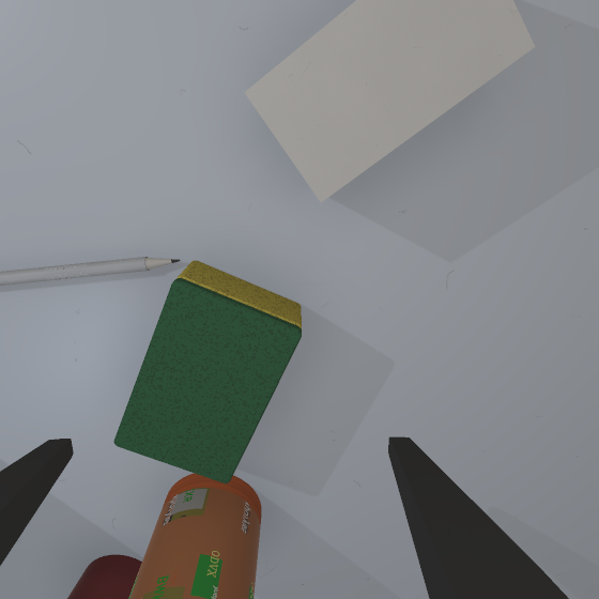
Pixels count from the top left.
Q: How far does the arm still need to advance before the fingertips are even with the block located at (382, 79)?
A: Still 7.1 cm.
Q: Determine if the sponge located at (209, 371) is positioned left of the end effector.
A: Yes.
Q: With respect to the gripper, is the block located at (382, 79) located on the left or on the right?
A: From what I can see, right.
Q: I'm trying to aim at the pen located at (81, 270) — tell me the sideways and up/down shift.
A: 9.6 cm left and 2.6 cm up, then it's aligned.
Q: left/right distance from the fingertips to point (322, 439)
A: Just about 3.7 cm right.
